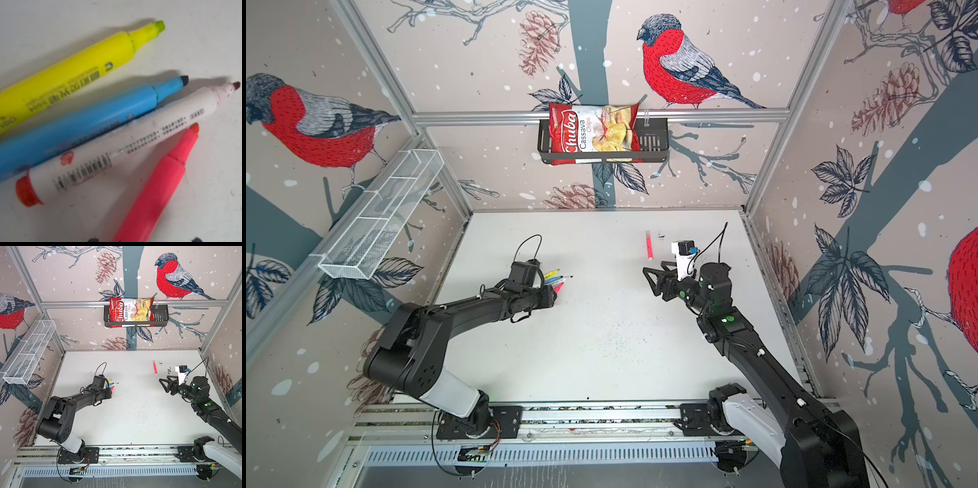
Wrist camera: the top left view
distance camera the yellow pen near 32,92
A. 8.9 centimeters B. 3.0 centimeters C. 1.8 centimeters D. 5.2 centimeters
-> A
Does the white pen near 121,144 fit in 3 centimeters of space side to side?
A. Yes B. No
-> A
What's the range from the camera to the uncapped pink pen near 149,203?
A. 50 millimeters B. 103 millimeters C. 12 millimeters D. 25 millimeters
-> B
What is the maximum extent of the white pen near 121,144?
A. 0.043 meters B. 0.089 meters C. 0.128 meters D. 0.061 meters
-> C
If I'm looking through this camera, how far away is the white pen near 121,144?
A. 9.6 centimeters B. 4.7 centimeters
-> A
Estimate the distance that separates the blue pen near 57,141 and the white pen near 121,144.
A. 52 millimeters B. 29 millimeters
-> B
